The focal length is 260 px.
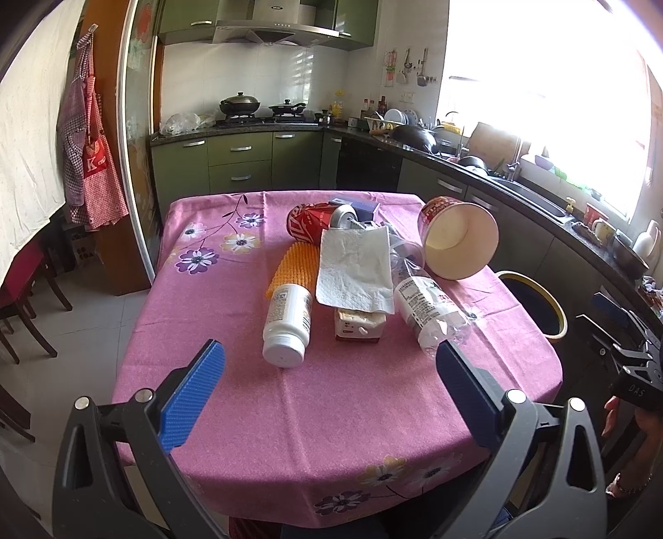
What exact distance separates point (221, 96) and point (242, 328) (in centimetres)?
220.8

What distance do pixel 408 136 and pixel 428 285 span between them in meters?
1.215

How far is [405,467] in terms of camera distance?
0.173 metres

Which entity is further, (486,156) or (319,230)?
(486,156)

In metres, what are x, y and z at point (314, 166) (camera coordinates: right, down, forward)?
(-0.113, -0.830, 1.904)

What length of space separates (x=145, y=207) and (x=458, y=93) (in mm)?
2195

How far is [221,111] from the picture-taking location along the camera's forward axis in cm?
171.2

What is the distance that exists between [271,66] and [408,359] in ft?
7.959

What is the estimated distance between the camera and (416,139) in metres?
1.179

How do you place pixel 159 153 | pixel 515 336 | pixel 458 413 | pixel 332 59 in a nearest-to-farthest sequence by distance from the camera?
pixel 458 413 → pixel 515 336 → pixel 159 153 → pixel 332 59

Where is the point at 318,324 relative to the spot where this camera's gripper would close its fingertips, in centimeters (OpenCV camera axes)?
(-1.3, 2.9, 16.9)

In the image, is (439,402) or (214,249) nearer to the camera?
(439,402)

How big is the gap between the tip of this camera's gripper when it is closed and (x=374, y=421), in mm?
136

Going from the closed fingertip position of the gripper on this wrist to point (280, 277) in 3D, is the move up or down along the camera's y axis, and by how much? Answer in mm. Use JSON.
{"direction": "up", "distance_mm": 27}

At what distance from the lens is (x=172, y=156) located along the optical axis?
135.8 cm

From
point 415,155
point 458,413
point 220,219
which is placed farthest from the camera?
point 415,155

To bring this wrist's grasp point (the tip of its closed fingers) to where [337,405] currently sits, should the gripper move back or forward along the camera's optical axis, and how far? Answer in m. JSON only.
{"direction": "forward", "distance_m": 0.087}

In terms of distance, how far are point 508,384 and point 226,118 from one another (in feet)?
7.200

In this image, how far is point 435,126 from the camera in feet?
4.731

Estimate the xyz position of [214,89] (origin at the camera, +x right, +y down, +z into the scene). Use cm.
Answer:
(-95.9, -152.1, 157.3)

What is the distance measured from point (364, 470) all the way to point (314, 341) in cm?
15.2

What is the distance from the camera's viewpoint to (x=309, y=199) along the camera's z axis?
573 millimetres

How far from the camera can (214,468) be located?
0.150 m

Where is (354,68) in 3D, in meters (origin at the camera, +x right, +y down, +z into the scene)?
(0.245, -1.952, 1.868)

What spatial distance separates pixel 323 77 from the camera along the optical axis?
1912 mm

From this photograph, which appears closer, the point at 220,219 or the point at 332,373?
the point at 332,373

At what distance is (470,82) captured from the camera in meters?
1.166
